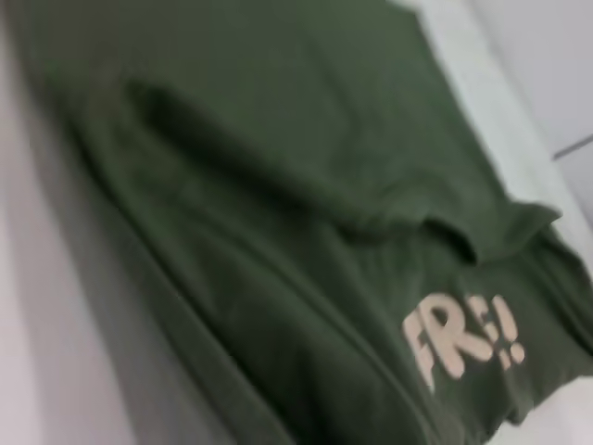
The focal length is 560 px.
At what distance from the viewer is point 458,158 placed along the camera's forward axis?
1.776ft

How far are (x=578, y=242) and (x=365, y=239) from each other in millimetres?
535

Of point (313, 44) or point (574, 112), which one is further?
point (574, 112)

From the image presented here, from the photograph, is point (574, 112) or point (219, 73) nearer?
point (219, 73)

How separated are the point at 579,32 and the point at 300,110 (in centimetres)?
69.6

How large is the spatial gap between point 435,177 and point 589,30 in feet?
1.849

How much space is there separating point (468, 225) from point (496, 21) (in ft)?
1.986

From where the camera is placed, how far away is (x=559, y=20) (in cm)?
88.2

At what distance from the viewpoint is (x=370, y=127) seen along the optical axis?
1.423 feet

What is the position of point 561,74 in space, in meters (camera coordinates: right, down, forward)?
(0.420, -0.235, 0.882)

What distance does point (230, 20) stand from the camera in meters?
0.353

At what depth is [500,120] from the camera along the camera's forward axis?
777mm

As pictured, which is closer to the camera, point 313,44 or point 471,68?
point 313,44

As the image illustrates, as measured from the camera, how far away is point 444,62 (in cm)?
70.6

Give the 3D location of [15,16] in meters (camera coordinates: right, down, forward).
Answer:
(-0.112, -0.086, 0.233)

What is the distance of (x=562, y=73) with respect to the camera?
882 mm

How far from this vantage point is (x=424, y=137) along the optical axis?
50.7 centimetres

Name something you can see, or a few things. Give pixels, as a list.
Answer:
- lettering [464,339]
